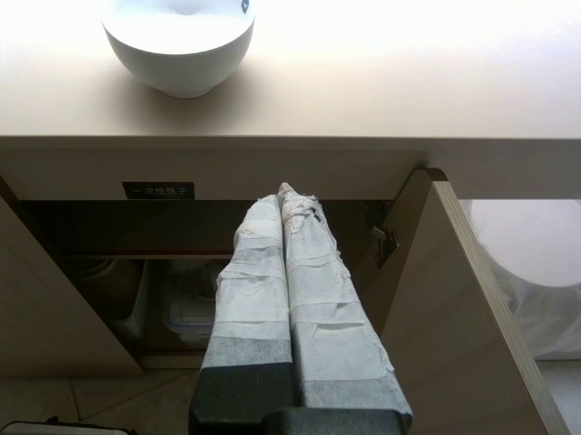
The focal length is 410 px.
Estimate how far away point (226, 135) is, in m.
0.33
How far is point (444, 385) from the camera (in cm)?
37.8
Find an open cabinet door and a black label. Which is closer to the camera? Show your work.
Open cabinet door: pixel (466, 313), depth ≈ 33.4 cm
Black label: pixel (157, 190), depth ≈ 40.8 cm
Compare the depths: 33.4 < 40.8
Answer: open cabinet door
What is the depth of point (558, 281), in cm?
78.8
